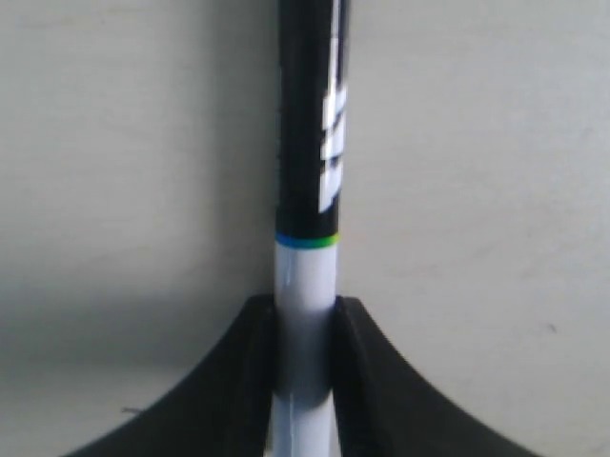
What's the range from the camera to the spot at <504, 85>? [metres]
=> It's 0.110 m away.
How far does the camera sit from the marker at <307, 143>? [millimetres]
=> Roughly 92 mm.
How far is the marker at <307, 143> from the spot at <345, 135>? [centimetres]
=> About 2.0 cm apart.
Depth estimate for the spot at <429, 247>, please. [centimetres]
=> Roughly 11.9 cm from the viewpoint.
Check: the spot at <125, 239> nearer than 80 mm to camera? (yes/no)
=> no
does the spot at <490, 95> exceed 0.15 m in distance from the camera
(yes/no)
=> no
